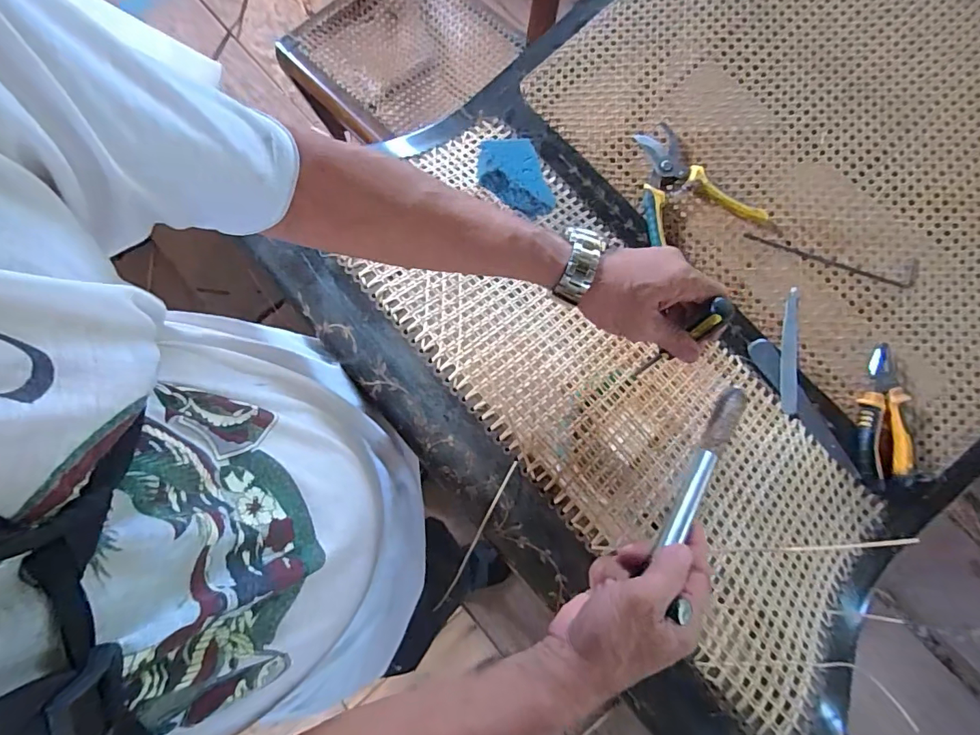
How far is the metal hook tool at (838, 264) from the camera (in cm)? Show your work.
Opposite edges: (745, 237), (918, 266)
Real size across the view ≈ 20.6 cm
Size in pixels = √((918 − 745)² + (266 − 237)²) = 175 px
Focal length ≈ 470 px
Distance = focal length × real size ÷ size in pixels = 470 × 20.6 ÷ 175 = 55.3 cm
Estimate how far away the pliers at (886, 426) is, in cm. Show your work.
Opposite edges: (878, 345), (886, 486)
Real size across the view ≈ 15.6 cm
Size in pixels = √((886 − 878)² + (486 − 345)²) = 141 px
Distance = focal length × real size ÷ size in pixels = 470 × 15.6 ÷ 141 = 52.0 cm
